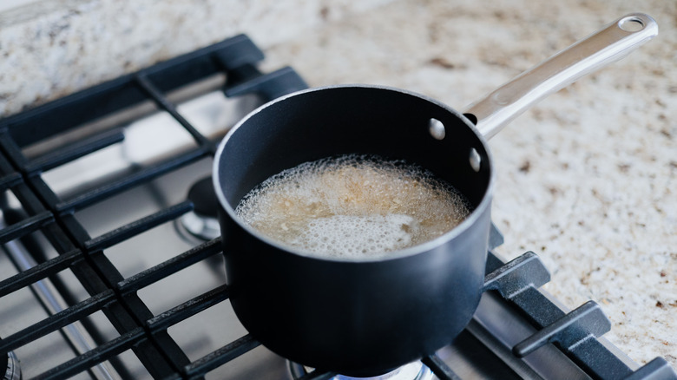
Identify whichever of the pan rim at column 389, row 255 and the saucepan handle at column 561, row 70 lies farther from the camera.
(A) the pan rim
(B) the saucepan handle
B
Does the nonstick saucepan at column 397, row 280 surpass 43 centimetres in width?
(A) Yes
(B) No
B
gripper aperture needed for the saucepan handle at column 561, row 70?
(A) 9 centimetres
(B) 20 centimetres
(C) 2 centimetres
(D) 5 centimetres
C
Give me the range from the camera to the nonstick saucepan at column 397, row 280.
(A) 59 centimetres
(B) 107 centimetres
A
How long is the pan rim at column 389, row 255 at its longest point?
(A) 16 centimetres
(B) 29 centimetres
A
